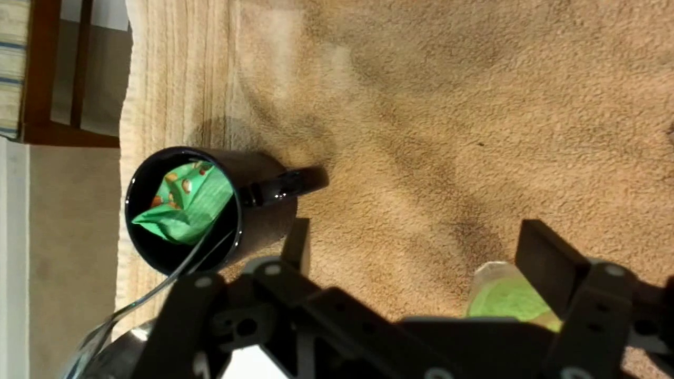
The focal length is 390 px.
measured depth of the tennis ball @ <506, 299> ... 19.4 cm
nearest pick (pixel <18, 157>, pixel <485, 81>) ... pixel <485, 81>
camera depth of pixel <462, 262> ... 28.8 cm
